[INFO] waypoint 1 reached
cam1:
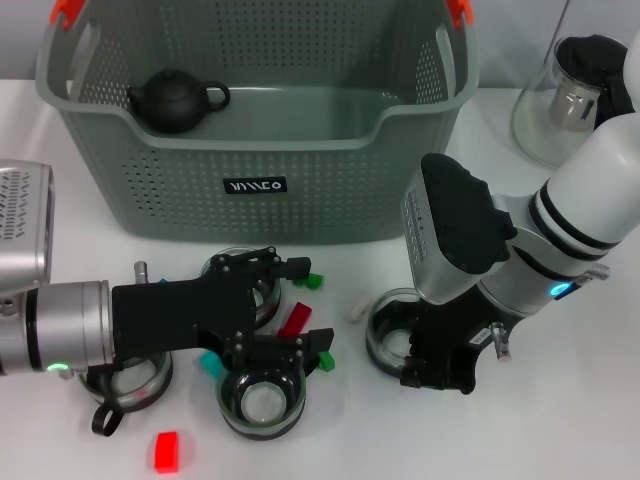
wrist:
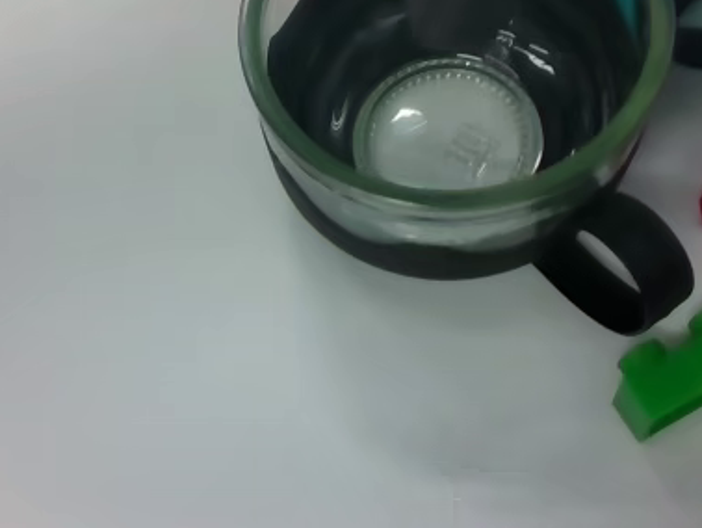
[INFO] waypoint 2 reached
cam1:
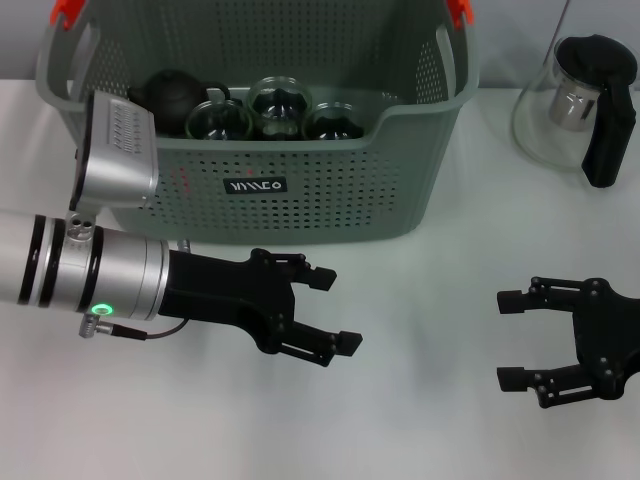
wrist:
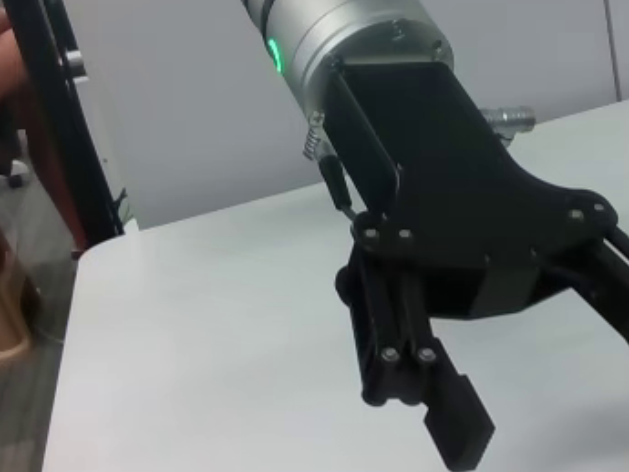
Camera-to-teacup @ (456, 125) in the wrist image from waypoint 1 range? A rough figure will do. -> It's roughly 24 centimetres from the lens.
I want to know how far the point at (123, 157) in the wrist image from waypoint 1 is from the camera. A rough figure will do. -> Maybe 25 centimetres.
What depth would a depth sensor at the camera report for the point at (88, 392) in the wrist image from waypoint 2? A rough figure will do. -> The camera is 61 centimetres from the point at (88, 392) in the wrist image from waypoint 2.
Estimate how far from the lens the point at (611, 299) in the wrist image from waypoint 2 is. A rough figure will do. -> Its depth is about 37 centimetres.
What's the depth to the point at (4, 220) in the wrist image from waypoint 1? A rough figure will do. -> 24 centimetres.
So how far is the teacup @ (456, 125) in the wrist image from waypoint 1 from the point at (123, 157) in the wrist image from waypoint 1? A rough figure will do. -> It comes to 7 centimetres.
